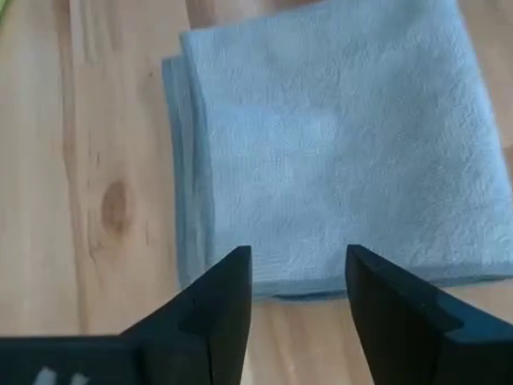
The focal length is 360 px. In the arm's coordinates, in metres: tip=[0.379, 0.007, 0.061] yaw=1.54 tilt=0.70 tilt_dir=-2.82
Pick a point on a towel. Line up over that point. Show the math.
Towel: pixel (341, 147)
Going straight down, the gripper lands at: (327, 275)
Gap right in the picture ≈ 0.010 m
Gap up in the picture ≈ 0.063 m
Picture right, in the arm's axes = (cos(yaw), sin(yaw)) = (cos(1.54), sin(1.54)) = (0.031, 1.000)
Picture up, in the arm's axes = (-sin(yaw), cos(yaw)) = (-1.000, 0.031)
Move = gap right × picture right + gap up × picture up = 0.010 × (0.031, 1.000) + 0.063 × (-1.000, 0.031) = (-0.063, 0.012) m
New position = tip + move = (0.379, 0.007) + (-0.063, 0.012) = (0.316, 0.019) m
Distance to move = √((-0.063)² + 0.012²) = 0.064 m
Lined up to begin with (within 0.02 m)? 0.064 ≥ 0.02, so no
